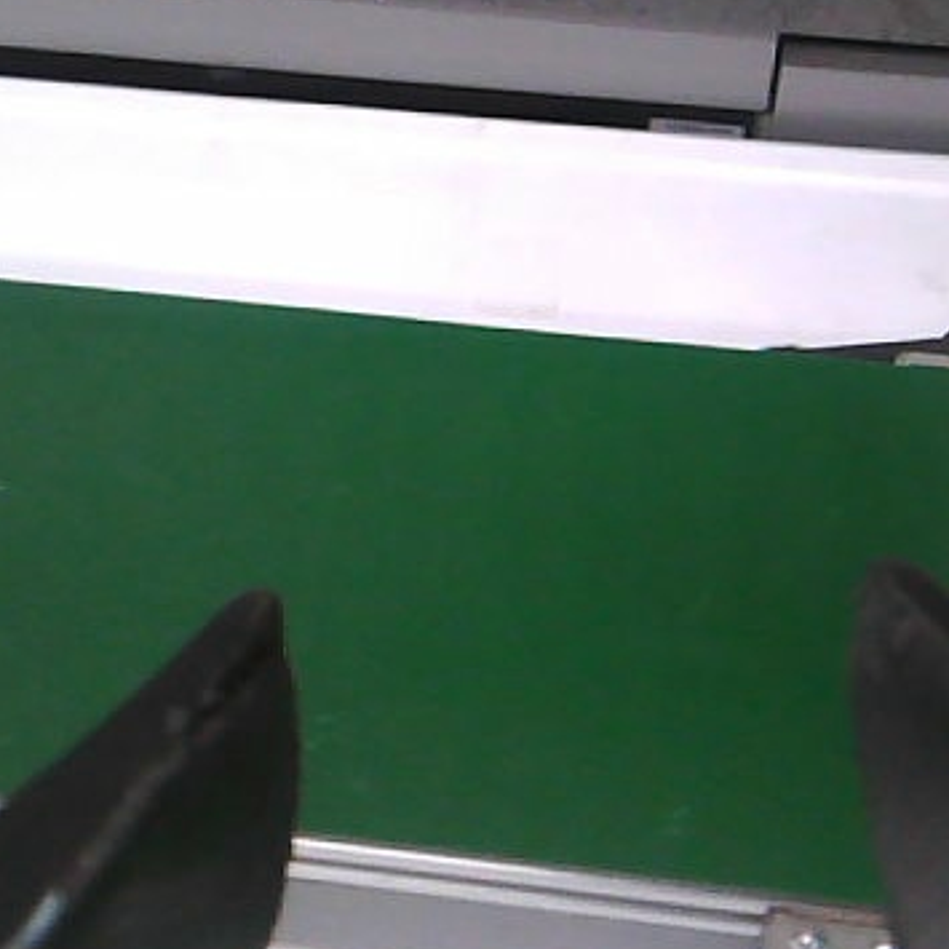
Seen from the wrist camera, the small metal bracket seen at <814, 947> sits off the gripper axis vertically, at 0.143 m down.
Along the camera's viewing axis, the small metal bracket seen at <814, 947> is 0.269 m out.
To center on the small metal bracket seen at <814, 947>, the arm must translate right.
